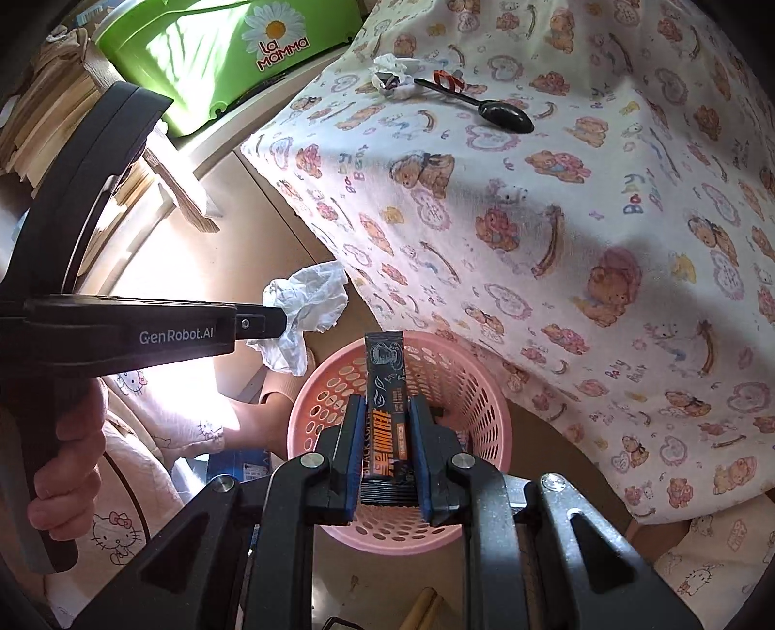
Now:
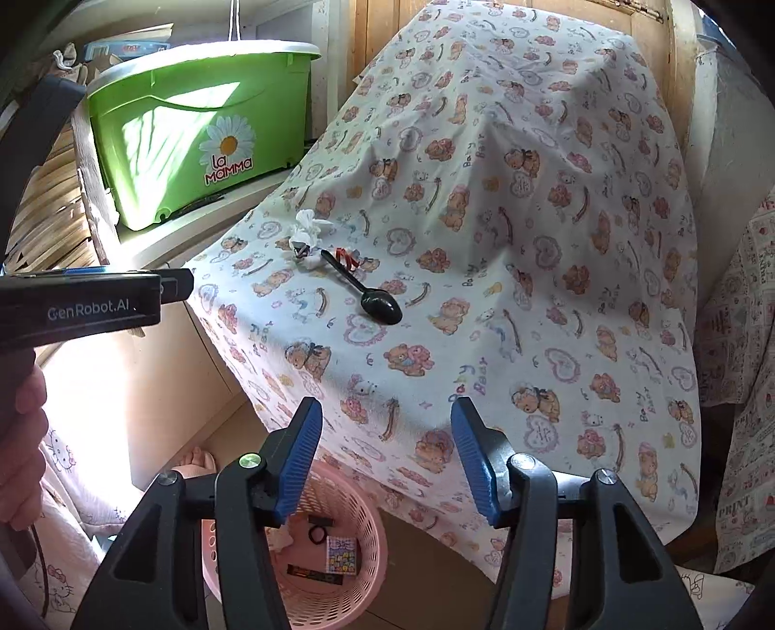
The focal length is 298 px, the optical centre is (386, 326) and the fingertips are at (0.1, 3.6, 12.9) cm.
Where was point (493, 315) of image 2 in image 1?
[642, 129]
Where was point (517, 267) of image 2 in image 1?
[645, 96]
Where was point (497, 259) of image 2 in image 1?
[622, 84]
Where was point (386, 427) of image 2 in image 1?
[547, 247]
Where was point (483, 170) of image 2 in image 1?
out of view
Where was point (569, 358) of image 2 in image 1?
[725, 200]
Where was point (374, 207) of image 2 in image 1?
[464, 40]
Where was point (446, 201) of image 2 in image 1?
[548, 25]
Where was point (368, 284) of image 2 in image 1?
[481, 99]
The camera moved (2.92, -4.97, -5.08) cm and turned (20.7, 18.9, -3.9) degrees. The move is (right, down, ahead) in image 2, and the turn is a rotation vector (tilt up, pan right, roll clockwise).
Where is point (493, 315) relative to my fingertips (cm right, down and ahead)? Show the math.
Match in image 1: (642, 129)
Lens distortion: too large to triangulate
Depth ≈ 22.4 cm
Right of the camera ≈ 8.4 cm
Down from the camera ≈ -0.9 cm
Offset = (right, down, depth) - fingertips = (8.4, -0.9, 22.4) - (0.1, 3.6, 12.9) = (8.3, -4.5, 9.5) cm
Between the fingers? no
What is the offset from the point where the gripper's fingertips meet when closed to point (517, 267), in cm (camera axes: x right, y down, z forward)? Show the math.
Match in image 1: (645, 96)
Lens distortion: too large to triangulate
Depth ≈ 27.3 cm
Right of the camera ≈ 13.0 cm
Down from the camera ≈ -5.9 cm
Offset = (right, down, depth) - fingertips = (13.0, -5.9, 27.3) - (0.1, 3.6, 12.9) = (12.9, -9.5, 14.4) cm
Between the fingers? no
